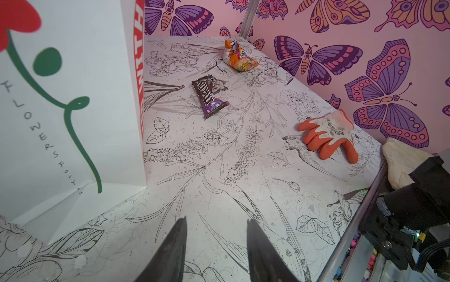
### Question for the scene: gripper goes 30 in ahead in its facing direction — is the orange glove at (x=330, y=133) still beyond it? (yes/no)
no

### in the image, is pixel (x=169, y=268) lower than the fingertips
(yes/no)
yes

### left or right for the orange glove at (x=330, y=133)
right

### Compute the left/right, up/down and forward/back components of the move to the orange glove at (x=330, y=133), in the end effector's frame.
right 11.6 in; down 3.4 in; forward 12.1 in

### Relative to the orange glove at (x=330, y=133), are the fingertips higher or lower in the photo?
lower

